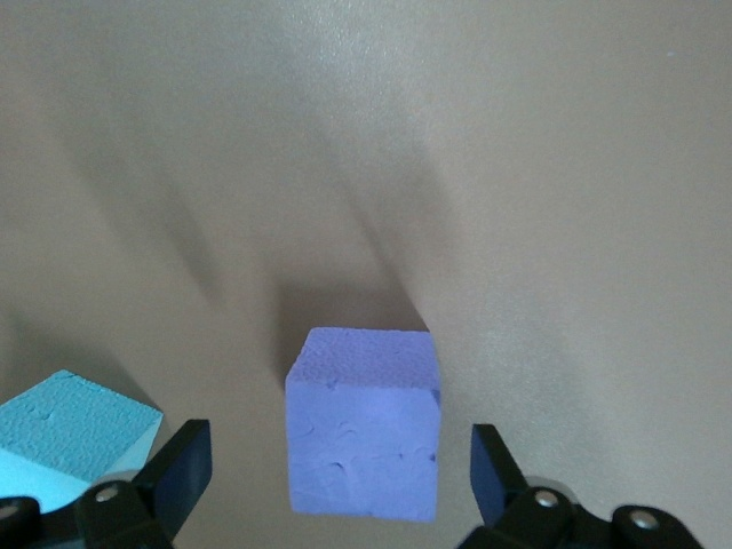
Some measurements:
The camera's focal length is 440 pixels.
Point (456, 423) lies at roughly 229 mm from the camera.
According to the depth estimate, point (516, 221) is 205 mm from the camera.
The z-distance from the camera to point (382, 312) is 218 mm.
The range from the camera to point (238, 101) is 200 mm.
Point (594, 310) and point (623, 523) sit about 134 mm from each other.
